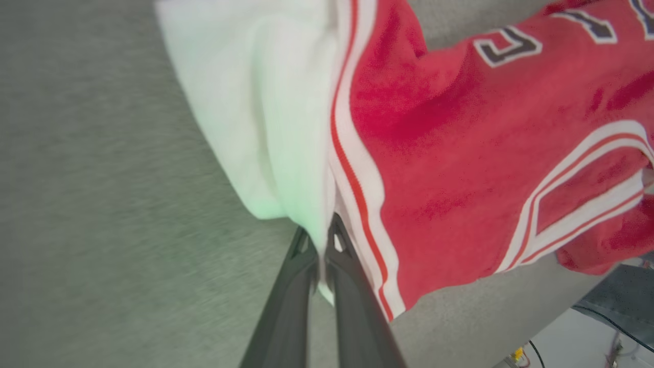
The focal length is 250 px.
Point (239, 305) or point (93, 107), which one's closer?
Point (93, 107).

Guess how far point (215, 202) is from the lens. Report lengths in inches.
~5.0 inches.

distance camera point (118, 272)
Report lengths in inches.
~4.8 inches.

What distance separates point (118, 272) from point (239, 305) (inches)?
~2.5 inches.

Give the depth of point (174, 294) relative to the camera. Report lengths in inches.
~5.1 inches.

How far back from the lens is point (150, 225) (inches)?
~4.8 inches.

what is distance of point (139, 194) to the camera
Report lengths in inches.
~4.7 inches.

